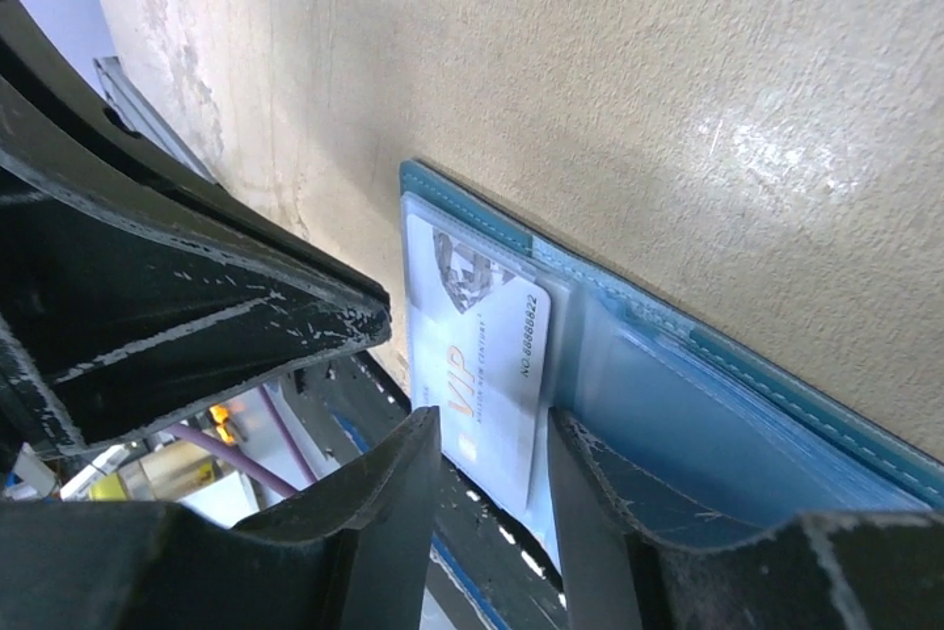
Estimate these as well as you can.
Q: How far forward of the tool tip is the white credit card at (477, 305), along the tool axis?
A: 2.6 cm from the fingertips.
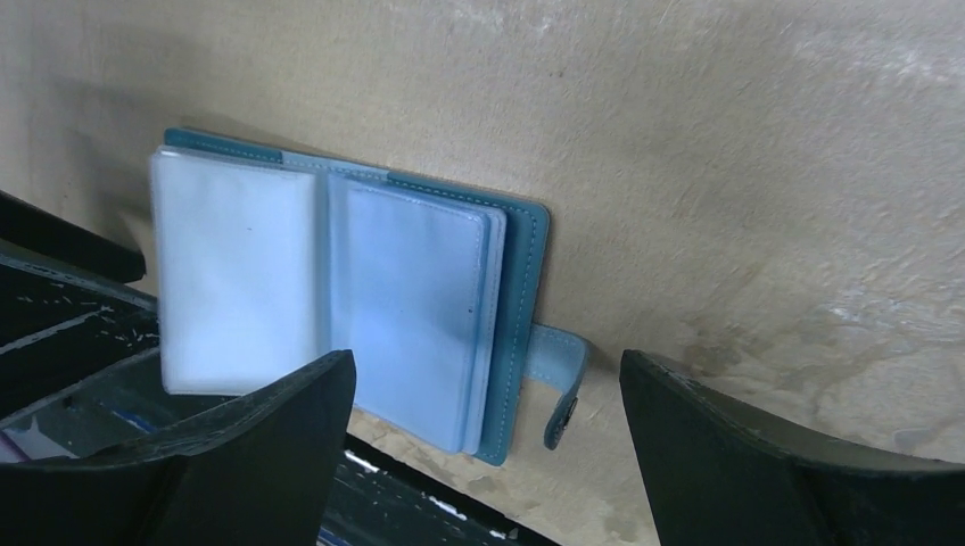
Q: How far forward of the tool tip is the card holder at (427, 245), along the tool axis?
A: 3.7 cm from the fingertips.
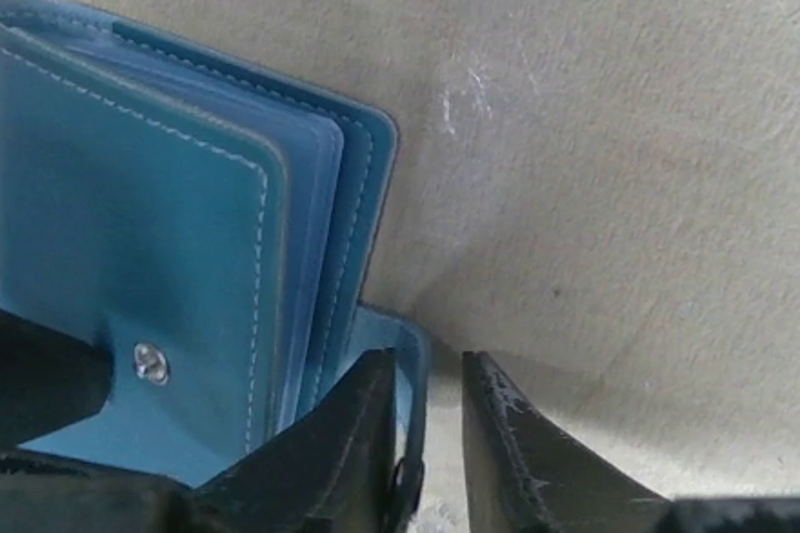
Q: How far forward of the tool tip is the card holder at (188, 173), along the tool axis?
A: 1.1 cm from the fingertips.
